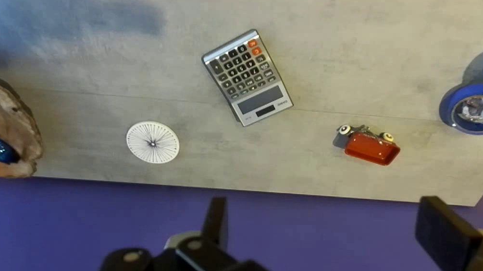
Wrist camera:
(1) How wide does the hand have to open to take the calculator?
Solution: 10.2 centimetres
